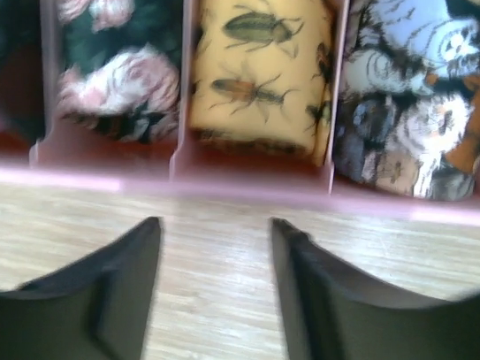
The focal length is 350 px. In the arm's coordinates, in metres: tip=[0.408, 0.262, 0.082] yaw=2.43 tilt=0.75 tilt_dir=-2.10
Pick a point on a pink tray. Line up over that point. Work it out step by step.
Pink tray: at (114, 182)
Going straight down, the gripper lands at: (234, 201)
Gap right in the image ≈ -0.037 m
Gap up in the image ≈ 0.020 m
Image right, in the arm's axes = (cos(yaw), sin(yaw)) = (cos(2.43), sin(2.43)) = (-0.757, 0.653)
Image up, in the arm's axes = (-sin(yaw), cos(yaw)) = (-0.653, -0.757)
Move = gap right × image right + gap up × image up = -0.037 × (-0.757, 0.653) + 0.020 × (-0.653, -0.757) = (0.015, -0.039) m
Goal = tip + move = (0.408, 0.262) + (0.015, -0.039) = (0.423, 0.223) m
Length of the move = √(0.015² + (-0.039)²) = 0.042 m
Lined up to begin with (within 0.02 m)? 0.042 ≥ 0.02, so no
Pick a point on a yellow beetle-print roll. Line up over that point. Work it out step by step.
Yellow beetle-print roll: at (260, 63)
Going straight down, the gripper lands at: (234, 201)
Gap right in the image ≈ 0.020 m
Gap up in the image ≈ 0.064 m
Image right, in the arm's axes = (cos(yaw), sin(yaw)) = (cos(2.43), sin(2.43)) = (-0.757, 0.653)
Image up, in the arm's axes = (-sin(yaw), cos(yaw)) = (-0.653, -0.757)
Move = gap right × image right + gap up × image up = 0.020 × (-0.757, 0.653) + 0.064 × (-0.653, -0.757) = (-0.057, -0.035) m
Goal = tip + move = (0.408, 0.262) + (-0.057, -0.035) = (0.351, 0.227) m
Length of the move = √((-0.057)² + (-0.035)²) = 0.067 m
Lined up to begin with (within 0.02 m)? 0.067 ≥ 0.02, so no
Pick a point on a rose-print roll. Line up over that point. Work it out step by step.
Rose-print roll: at (118, 72)
Going straight down, the gripper lands at: (234, 201)
Gap right in the image ≈ -0.032 m
Gap up in the image ≈ 0.063 m
Image right, in the arm's axes = (cos(yaw), sin(yaw)) = (cos(2.43), sin(2.43)) = (-0.757, 0.653)
Image up, in the arm's axes = (-sin(yaw), cos(yaw)) = (-0.653, -0.757)
Move = gap right × image right + gap up × image up = -0.032 × (-0.757, 0.653) + 0.063 × (-0.653, -0.757) = (-0.017, -0.069) m
Goal = tip + move = (0.408, 0.262) + (-0.017, -0.069) = (0.391, 0.193) m
Length of the move = √((-0.017)² + (-0.069)²) = 0.071 m
Lined up to begin with (within 0.02 m)? 0.071 ≥ 0.02, so no
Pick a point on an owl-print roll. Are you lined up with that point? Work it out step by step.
Owl-print roll: at (415, 107)
Going straight down, the gripper lands at: (234, 201)
Gap right in the image ≈ 0.070 m
Gap up in the image ≈ 0.049 m
Image right, in the arm's axes = (cos(yaw), sin(yaw)) = (cos(2.43), sin(2.43)) = (-0.757, 0.653)
Image up, in the arm's axes = (-sin(yaw), cos(yaw)) = (-0.653, -0.757)
Move = gap right × image right + gap up × image up = 0.070 × (-0.757, 0.653) + 0.049 × (-0.653, -0.757) = (-0.085, 0.009) m
Goal = tip + move = (0.408, 0.262) + (-0.085, 0.009) = (0.323, 0.271) m
Length of the move = √((-0.085)² + 0.009²) = 0.085 m
Lined up (within 0.02 m)? 0.085 ≥ 0.02, so no
